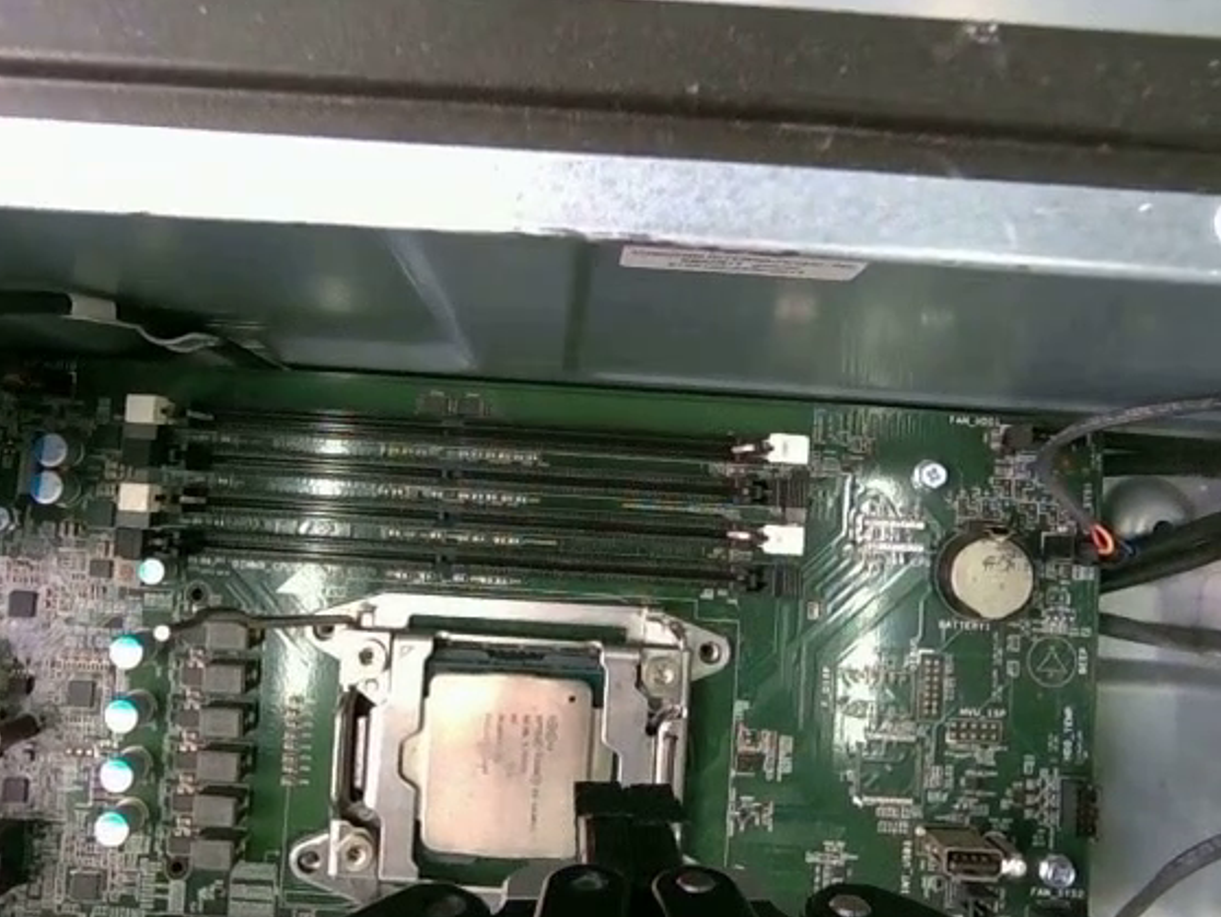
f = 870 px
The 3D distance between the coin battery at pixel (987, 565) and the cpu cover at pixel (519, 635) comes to 11.3 centimetres.
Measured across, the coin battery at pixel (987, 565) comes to 2.3 centimetres.
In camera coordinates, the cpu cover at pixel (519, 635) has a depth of 20.8 centimetres.
